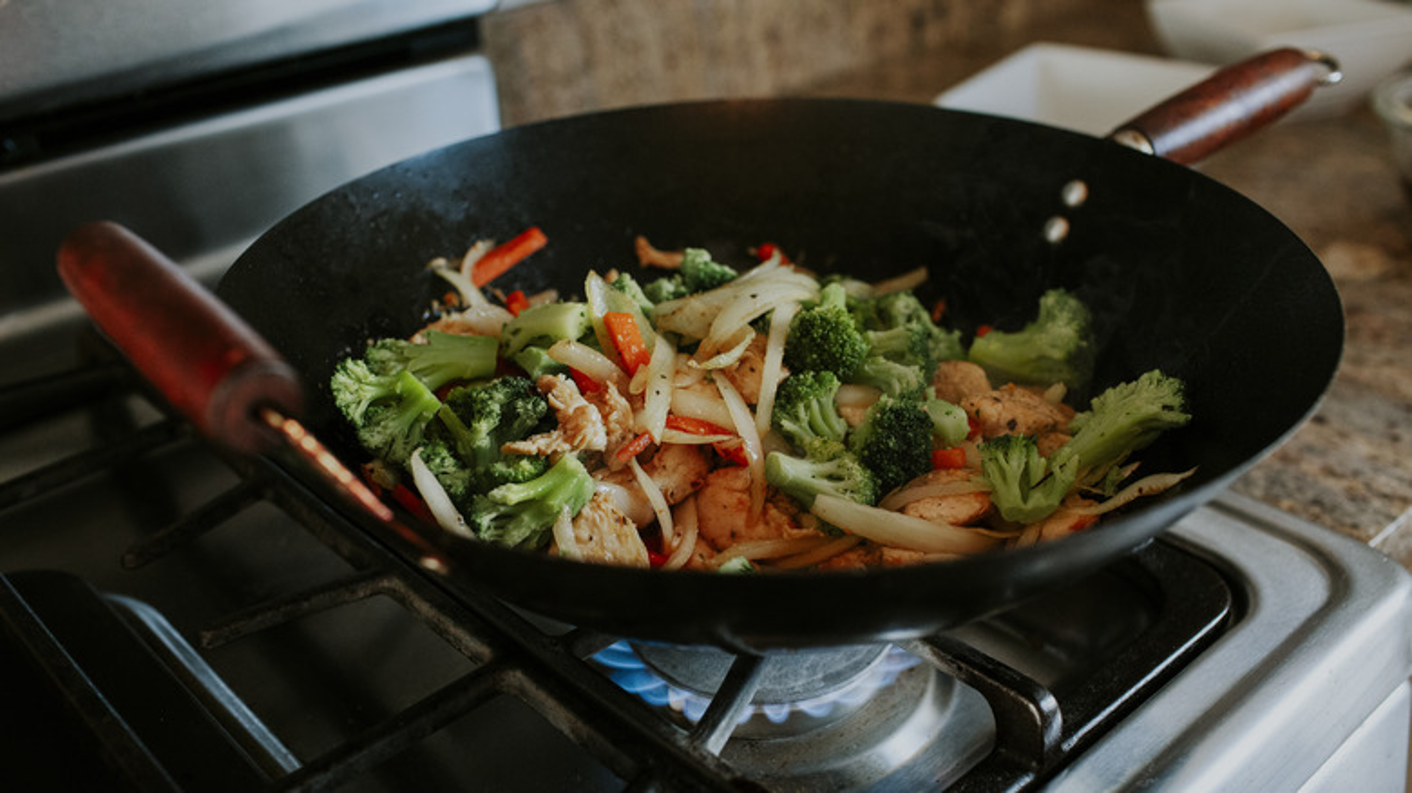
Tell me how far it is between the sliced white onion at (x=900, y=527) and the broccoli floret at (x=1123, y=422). 7.6 centimetres
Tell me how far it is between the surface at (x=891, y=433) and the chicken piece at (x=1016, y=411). 5.3 centimetres
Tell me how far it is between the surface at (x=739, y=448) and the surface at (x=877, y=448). 4.5 centimetres
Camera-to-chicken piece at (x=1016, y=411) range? 52.8 centimetres
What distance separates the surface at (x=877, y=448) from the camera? 50.1 centimetres
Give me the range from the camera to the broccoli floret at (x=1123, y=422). 49.0 centimetres
